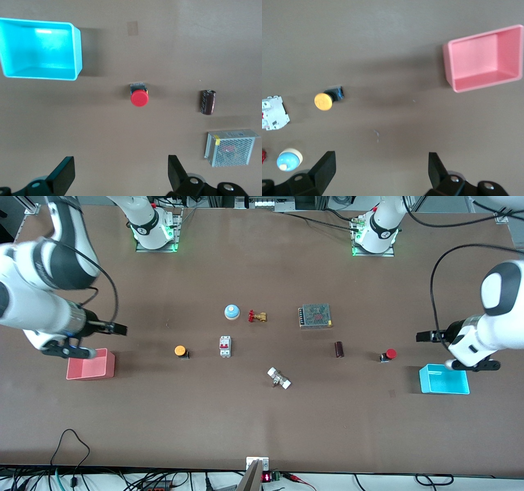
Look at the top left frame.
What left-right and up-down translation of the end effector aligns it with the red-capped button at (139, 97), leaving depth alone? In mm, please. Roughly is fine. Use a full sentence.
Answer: Depth aside, aligning with the red-capped button at (139, 97) needs a move of 26 mm to the right and 52 mm up.
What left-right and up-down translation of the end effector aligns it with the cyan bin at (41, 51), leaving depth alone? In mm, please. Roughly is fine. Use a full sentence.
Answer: Depth aside, aligning with the cyan bin at (41, 51) needs a move of 204 mm to the left and 157 mm up.
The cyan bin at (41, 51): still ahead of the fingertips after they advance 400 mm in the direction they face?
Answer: Nope.
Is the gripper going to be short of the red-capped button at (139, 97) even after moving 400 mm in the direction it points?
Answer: Nope.
